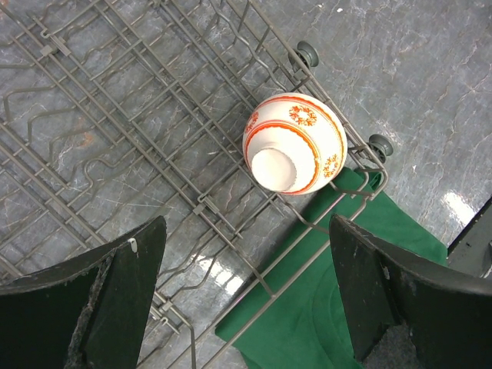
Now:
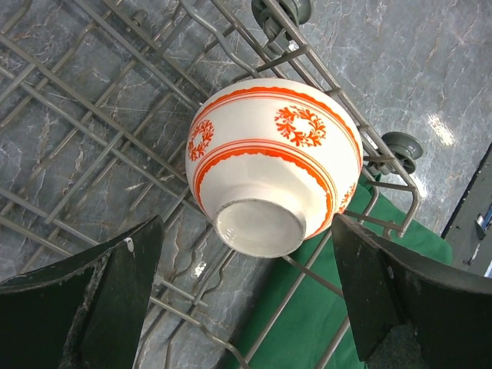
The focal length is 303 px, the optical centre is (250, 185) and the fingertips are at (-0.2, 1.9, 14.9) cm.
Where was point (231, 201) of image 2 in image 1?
[260, 149]
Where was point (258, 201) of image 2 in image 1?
[274, 149]
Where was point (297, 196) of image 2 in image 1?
[296, 151]
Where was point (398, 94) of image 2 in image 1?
[408, 123]
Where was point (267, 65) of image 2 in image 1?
[295, 88]
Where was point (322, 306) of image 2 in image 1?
[323, 259]
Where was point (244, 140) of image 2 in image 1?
[271, 120]
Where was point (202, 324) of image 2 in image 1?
[238, 250]
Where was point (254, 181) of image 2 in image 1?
[274, 140]
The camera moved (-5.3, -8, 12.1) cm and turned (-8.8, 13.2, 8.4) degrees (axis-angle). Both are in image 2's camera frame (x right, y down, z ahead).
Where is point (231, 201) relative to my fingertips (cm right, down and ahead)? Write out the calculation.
Same point in image 1: (260, 149)
Lens distortion: small
Without the rotation = (260, 149) rotated by (8.8, -13.2, -8.4) degrees = (179, 103)
Parallax in y = 103 - 201 = -98 px
Pixels from centre = 103 - 185 = -82 px
Depth = (focal length * move down - pixels from centre * move ahead) / parallax = (303 * (-8) - (-82) * 12.1) / (-98) = (-2424 - (-992.2)) / (-98) = -1431.8 / (-98) = 14.6 cm
Right of the camera = (x - centre x) * depth / focal length = (231 - 250) * 14.6 / 303 = -0.9 cm
Down from the camera = (y - centre y) * depth / focal length = (201 - 185) * 14.6 / 303 = 0.8 cm
Offset = (right, down, depth) - fingertips = (-0.9, 0.8, 14.6) - (-0.2, 1.9, 14.9) = (-0.7, -1.1, -0.3) cm
Is that point where the fingertips would close? maybe
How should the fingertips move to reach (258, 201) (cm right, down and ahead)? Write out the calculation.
Same point in image 1: (274, 149)
Lens distortion: small
Without the rotation = (274, 149) rotated by (8.8, -13.2, -8.4) degrees = (194, 102)
Parallax in y = 102 - 201 = -99 px
Pixels from centre = 102 - 185 = -83 px
Depth = (focal length * move down - pixels from centre * move ahead) / parallax = (303 * (-8) - (-83) * 12.1) / (-99) = (-2424 - (-1004.3)) / (-99) = -1419.7 / (-99) = 14.3 cm
Right of the camera = (x - centre x) * depth / focal length = (258 - 250) * 14.3 / 303 = 0.4 cm
Down from the camera = (y - centre y) * depth / focal length = (201 - 185) * 14.3 / 303 = 0.8 cm
Offset = (right, down, depth) - fingertips = (0.4, 0.8, 14.3) - (-0.2, 1.9, 14.9) = (0.6, -1.1, -0.6) cm
Is that point where the fingertips would close? maybe
